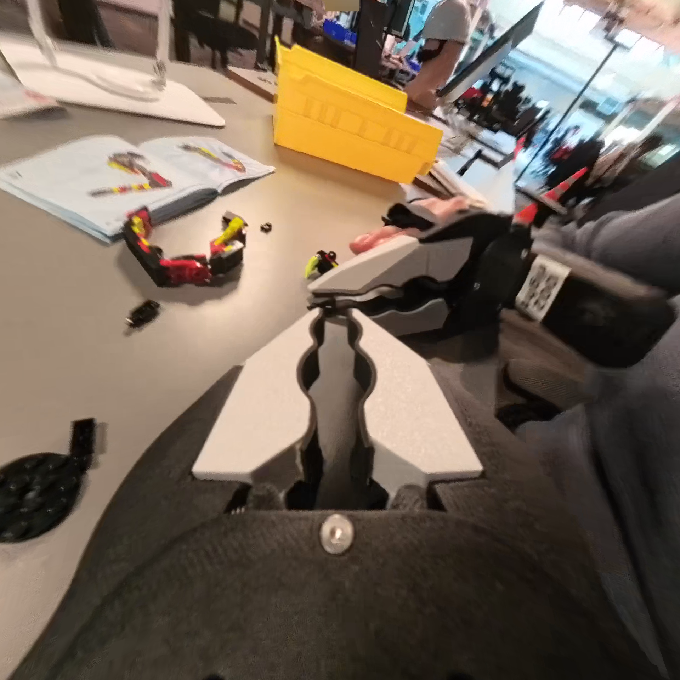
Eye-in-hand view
1. Which is farther out, the desk seen at (191, 354) or the point at (99, 468)? Answer in a sentence.
The desk seen at (191, 354) sits farther back.
2. Find the distance between the point at (651, 516) and the camera. Answer in inches. Tell me briefly.
6.5 in or so.
3. Find the depth of the point at (63, 47). Answer in inches. Answer in a sentence.
It's about 16.6 in away.
